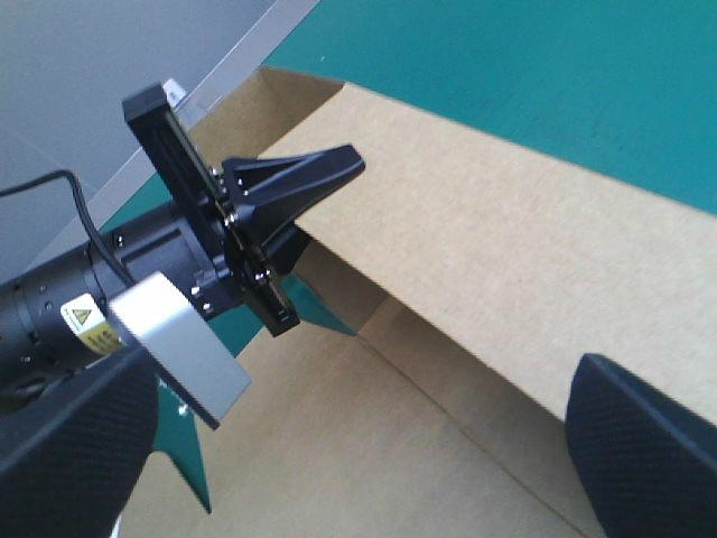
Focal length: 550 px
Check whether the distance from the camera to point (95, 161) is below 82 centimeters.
No.

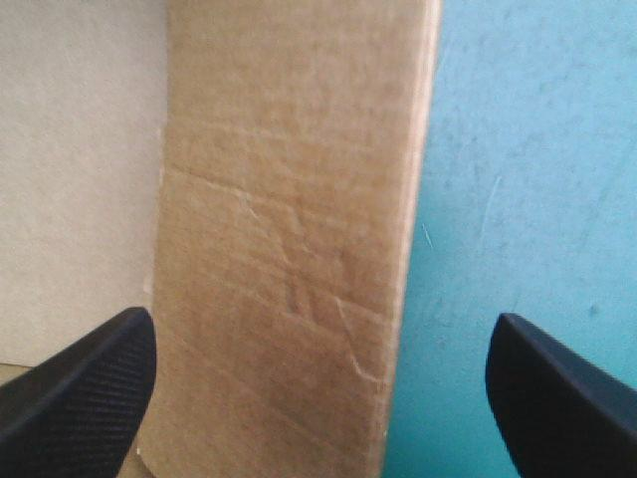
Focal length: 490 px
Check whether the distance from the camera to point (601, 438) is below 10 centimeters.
Yes.

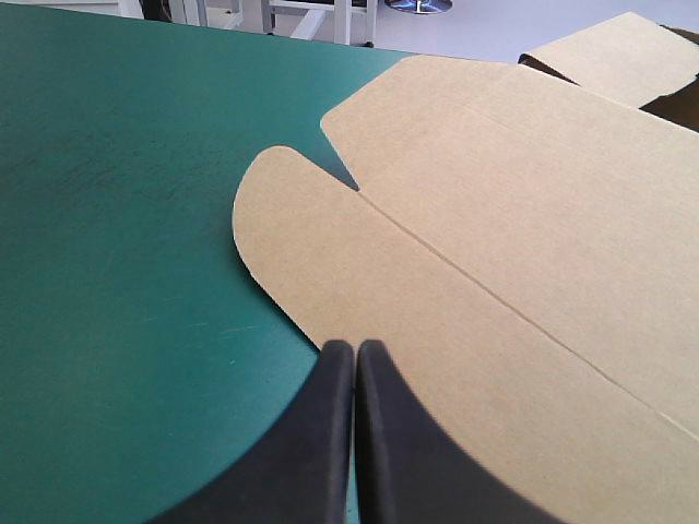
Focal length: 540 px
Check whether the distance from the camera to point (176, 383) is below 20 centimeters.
No.

